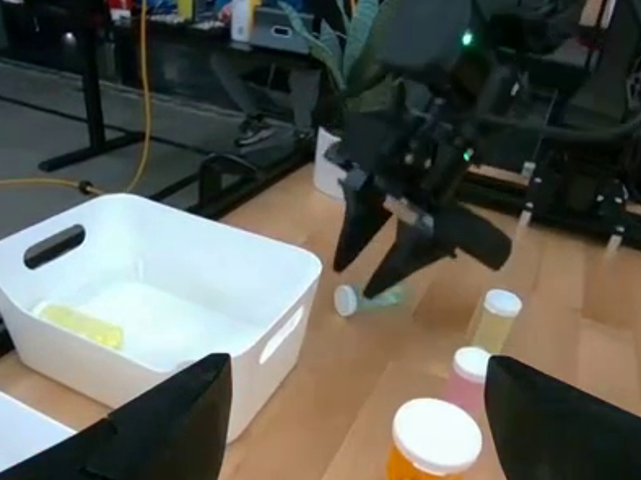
Input: Would the orange bottle at (435, 451) take up more of the picture if it were relocated to the yellowish bottle at (500, 311)'s position?
Output: no
Input: Moving the yellowish bottle at (500, 311) and the orange bottle at (435, 451) only sideways so that one eclipses the other as seen from the camera, which does the eclipsing, the yellowish bottle at (500, 311) or the orange bottle at (435, 451)?
Output: the orange bottle
Input: If the pinkish bottle at (464, 389) slid straight toward the gripper, which way would it move across this image, left or right?
Output: left
Input: If the left and right halves of the photo were swapped, would the pinkish bottle at (464, 389) end up in the left half?
Output: yes
